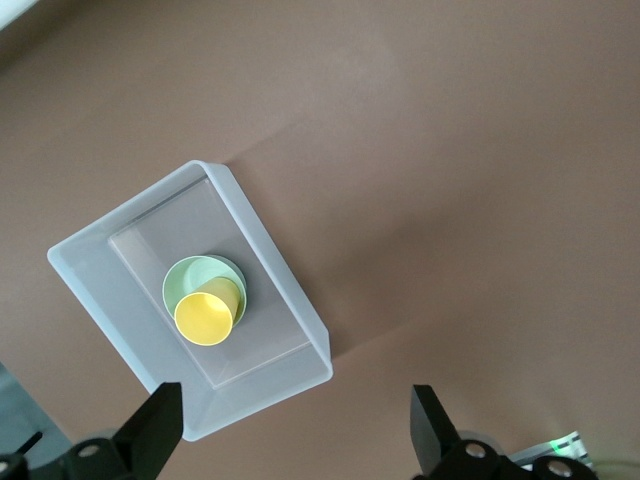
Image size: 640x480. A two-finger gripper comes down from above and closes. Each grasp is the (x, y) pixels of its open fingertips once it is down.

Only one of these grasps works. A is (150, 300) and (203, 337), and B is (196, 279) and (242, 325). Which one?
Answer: B

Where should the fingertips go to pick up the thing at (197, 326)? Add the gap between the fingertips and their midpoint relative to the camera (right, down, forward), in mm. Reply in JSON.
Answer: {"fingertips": [[186, 289], [238, 328]], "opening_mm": 90, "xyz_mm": [-154, 90, 538]}

